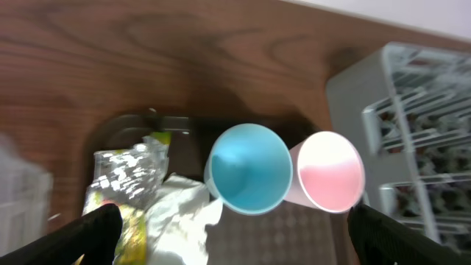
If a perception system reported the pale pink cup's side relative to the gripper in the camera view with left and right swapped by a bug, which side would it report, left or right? left
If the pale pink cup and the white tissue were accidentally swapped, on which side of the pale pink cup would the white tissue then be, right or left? right
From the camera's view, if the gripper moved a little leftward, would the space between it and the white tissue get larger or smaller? smaller
